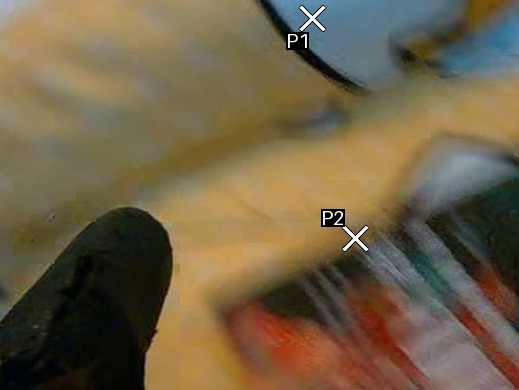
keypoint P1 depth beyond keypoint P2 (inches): 1.8
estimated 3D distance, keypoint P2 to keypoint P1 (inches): 4.6
